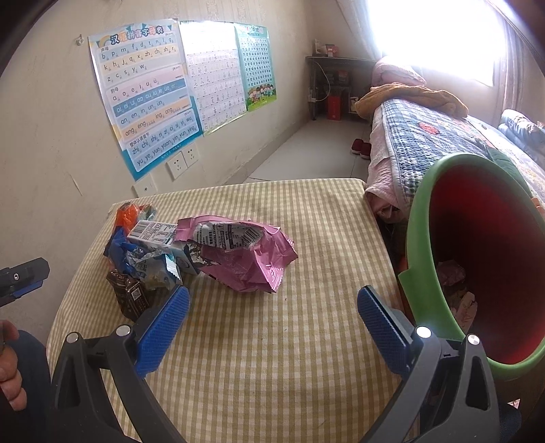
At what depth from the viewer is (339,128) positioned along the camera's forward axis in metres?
1.804

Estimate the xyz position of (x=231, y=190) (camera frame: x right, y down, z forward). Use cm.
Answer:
(-7.6, -7.3, 37.7)

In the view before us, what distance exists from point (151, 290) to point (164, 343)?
7.96 inches

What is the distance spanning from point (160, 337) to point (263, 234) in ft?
0.491

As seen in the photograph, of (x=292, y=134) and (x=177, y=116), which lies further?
(x=292, y=134)

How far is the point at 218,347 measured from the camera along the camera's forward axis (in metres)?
0.187

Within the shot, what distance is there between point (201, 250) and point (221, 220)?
0.145 ft

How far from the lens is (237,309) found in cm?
21.6

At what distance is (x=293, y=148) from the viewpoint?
5.032ft

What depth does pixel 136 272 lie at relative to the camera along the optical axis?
20.7 centimetres

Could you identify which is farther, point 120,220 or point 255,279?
point 120,220

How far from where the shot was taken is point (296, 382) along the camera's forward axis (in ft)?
0.505

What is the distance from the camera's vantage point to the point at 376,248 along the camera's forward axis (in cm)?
24.9

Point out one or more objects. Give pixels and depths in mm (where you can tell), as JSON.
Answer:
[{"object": "table", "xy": [306, 340], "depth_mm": 183}, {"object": "torn pink bag", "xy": [245, 259], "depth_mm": 224}, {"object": "red bin", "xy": [487, 259]}]

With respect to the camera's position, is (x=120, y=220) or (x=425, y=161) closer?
(x=120, y=220)

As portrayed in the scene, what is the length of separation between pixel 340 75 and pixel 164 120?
2053 millimetres

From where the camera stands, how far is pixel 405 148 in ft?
1.149

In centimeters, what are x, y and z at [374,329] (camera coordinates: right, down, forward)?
(4.9, 4.8, 8.5)
